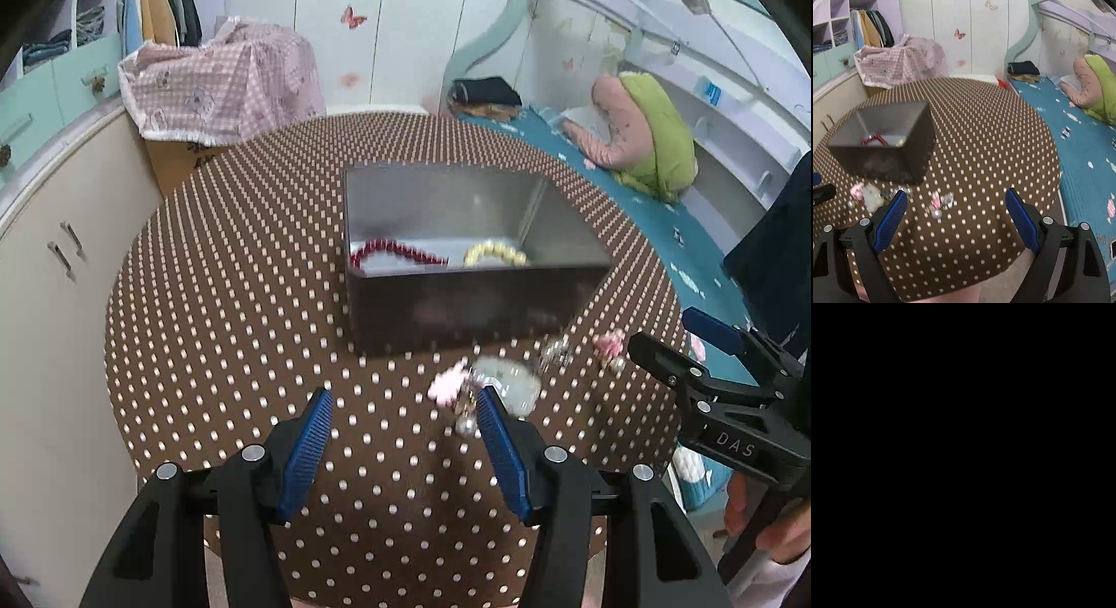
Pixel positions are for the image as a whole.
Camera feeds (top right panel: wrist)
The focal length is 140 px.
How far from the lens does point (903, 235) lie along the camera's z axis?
0.127 m

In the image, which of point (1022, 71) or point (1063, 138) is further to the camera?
point (1022, 71)

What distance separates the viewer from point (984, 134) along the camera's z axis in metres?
0.238

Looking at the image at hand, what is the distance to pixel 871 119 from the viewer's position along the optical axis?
21.3cm

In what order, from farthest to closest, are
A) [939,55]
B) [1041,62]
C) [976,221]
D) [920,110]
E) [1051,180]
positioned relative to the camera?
[1041,62], [939,55], [920,110], [1051,180], [976,221]

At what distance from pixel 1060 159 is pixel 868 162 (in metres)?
0.713

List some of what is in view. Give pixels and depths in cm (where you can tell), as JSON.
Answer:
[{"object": "box", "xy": [891, 149], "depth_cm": 12.5}, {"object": "teal cover", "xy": [1096, 163]}]

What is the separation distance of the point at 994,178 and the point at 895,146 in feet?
0.400

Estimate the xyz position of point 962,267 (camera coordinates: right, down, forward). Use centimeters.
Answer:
(0.0, 11.0, 10.4)

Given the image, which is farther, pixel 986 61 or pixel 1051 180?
pixel 986 61

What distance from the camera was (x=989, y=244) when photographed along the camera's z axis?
0.397ft

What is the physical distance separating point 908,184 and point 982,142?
127 millimetres

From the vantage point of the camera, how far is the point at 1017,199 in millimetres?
96

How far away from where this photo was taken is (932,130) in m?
0.207

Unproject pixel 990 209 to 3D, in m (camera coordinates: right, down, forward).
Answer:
(0.029, 0.063, 0.149)

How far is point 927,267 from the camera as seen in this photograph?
0.103 metres

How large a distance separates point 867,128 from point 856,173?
0.098 metres

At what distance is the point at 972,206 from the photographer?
152 mm
